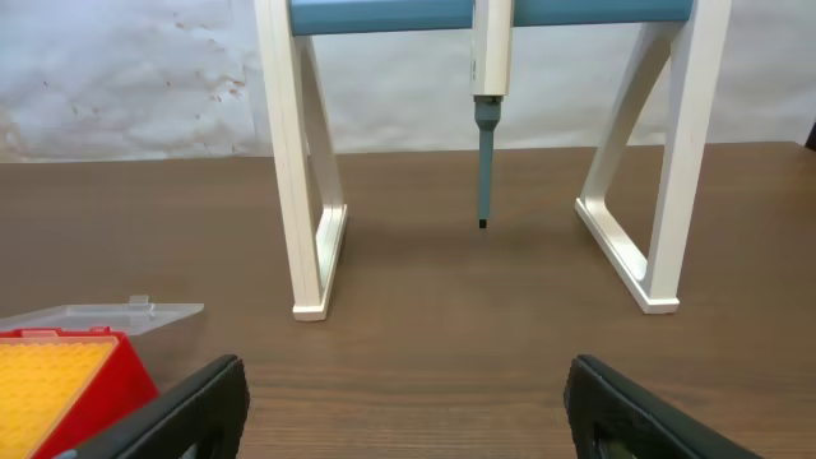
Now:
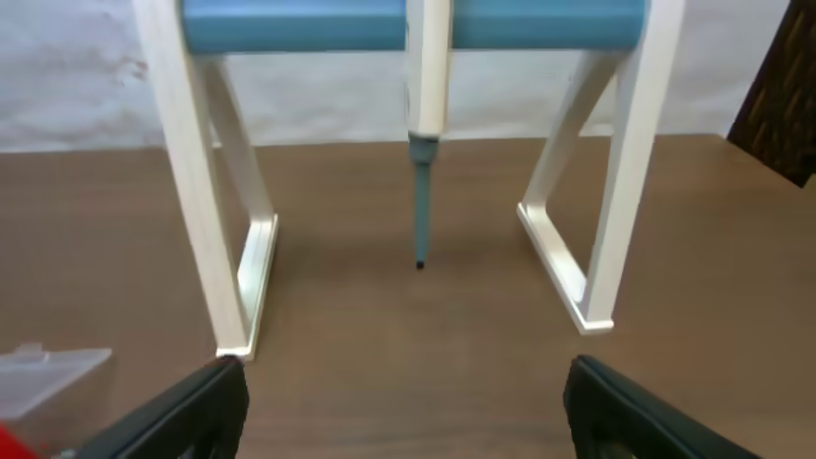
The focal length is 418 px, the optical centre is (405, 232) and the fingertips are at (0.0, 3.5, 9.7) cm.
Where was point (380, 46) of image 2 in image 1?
[452, 25]
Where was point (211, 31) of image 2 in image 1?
[312, 15]
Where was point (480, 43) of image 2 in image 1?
[541, 20]
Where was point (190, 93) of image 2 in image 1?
[291, 70]
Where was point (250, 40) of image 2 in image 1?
[343, 22]
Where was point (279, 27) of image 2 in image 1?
[369, 11]
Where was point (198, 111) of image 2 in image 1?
[296, 90]
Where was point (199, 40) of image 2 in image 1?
[301, 24]
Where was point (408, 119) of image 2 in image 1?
[474, 85]
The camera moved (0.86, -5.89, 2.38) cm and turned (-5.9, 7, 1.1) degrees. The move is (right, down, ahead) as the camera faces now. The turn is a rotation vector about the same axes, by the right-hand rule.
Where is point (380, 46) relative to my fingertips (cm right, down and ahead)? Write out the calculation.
Same point in image 1: (452, 25)
Lens distortion: small
Without the rotation = (452, 25) rotated by (5.9, -7, -1.1) degrees = (397, -31)
Shift in y = -31 - 46 = -77 px
Pixels from centre = -31 - 232 = -263 px
Depth = (focal length * move down - pixels from centre * move ahead) / shift = (418 * (-5.89) - (-263) * 2.38) / (-77) = (-2462.02 - (-625.94)) / (-77) = -1836.08 / (-77) = 23.8 cm
Right of the camera = (x - centre x) * depth / focal length = (380 - 405) * 23.8 / 418 = -1.4 cm
Down from the camera = (y - centre y) * depth / focal length = (46 - 232) * 23.8 / 418 = -10.6 cm
From the fingertips = (right, down, depth) - fingertips = (-1.4, -10.6, 23.8) - (0.0, 3.5, 9.7) = (-1.4, -14.1, 14.1) cm
Is that point where the fingertips would close? no
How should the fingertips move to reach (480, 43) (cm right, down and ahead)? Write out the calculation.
Same point in image 1: (541, 20)
Lens distortion: small
Without the rotation = (541, 20) rotated by (5.9, -7, -1.1) degrees = (488, -32)
Shift in y = -32 - 43 = -75 px
Pixels from centre = -32 - 232 = -264 px
Depth = (focal length * move down - pixels from centre * move ahead) / shift = (418 * (-5.89) - (-264) * 2.38) / (-75) = (-2462.02 - (-628.32)) / (-75) = -1833.7 / (-75) = 24.4 cm
Right of the camera = (x - centre x) * depth / focal length = (480 - 405) * 24.4 / 418 = 4.4 cm
Down from the camera = (y - centre y) * depth / focal length = (43 - 232) * 24.4 / 418 = -11.0 cm
From the fingertips = (right, down, depth) - fingertips = (4.4, -11.0, 24.4) - (0.0, 3.5, 9.7) = (4.4, -14.5, 14.7) cm
Is that point where the fingertips would close? no
